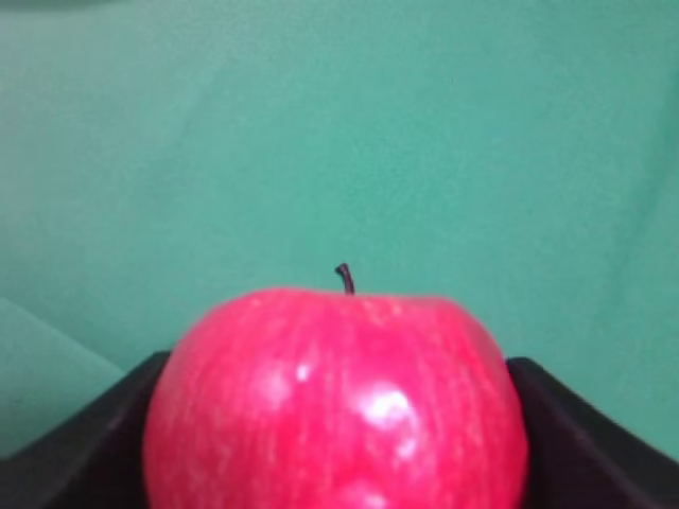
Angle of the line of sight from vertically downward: 9°
